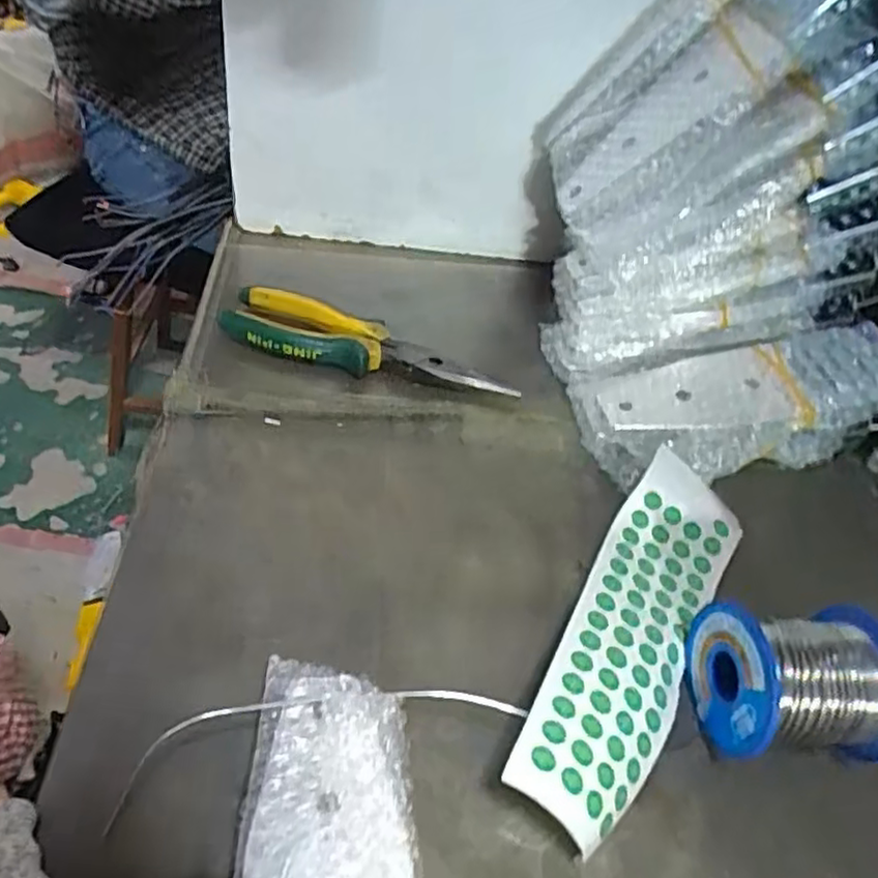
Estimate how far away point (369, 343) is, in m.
0.456
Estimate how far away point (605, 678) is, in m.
0.327
